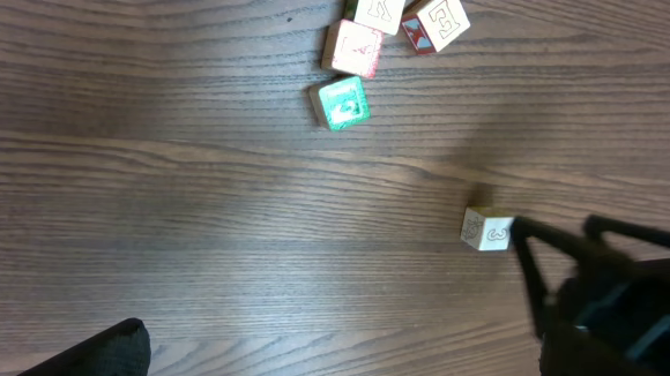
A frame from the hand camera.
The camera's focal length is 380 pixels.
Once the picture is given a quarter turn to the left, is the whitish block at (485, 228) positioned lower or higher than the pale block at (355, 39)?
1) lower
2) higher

2)

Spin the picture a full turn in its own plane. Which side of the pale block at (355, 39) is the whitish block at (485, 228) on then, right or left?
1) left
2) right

2)

